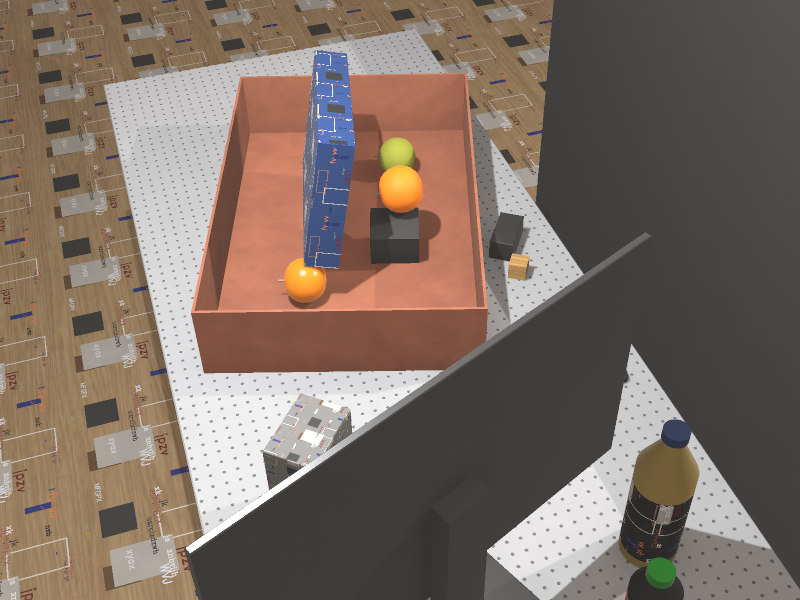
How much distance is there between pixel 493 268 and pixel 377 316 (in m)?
0.299

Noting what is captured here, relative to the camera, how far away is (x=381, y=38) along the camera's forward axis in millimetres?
2164

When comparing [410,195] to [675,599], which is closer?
[675,599]

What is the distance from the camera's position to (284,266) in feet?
5.395

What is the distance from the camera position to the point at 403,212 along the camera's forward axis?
161.8cm

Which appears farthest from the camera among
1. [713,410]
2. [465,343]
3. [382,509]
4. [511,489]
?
[713,410]

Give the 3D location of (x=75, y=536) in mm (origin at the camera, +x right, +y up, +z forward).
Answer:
(-680, -495, 2180)

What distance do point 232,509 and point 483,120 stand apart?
2182mm

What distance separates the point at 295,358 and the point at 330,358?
0.049m

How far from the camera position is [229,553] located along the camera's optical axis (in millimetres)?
785

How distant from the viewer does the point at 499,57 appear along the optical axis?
139.80 inches

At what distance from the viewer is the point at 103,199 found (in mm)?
3017

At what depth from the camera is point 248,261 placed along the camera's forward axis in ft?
5.429

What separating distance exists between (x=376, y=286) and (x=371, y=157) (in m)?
0.340

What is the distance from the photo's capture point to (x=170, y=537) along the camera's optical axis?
217.4 centimetres

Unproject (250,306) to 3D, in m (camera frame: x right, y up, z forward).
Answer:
(-0.227, -0.010, 1.579)

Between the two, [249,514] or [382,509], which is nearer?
[249,514]
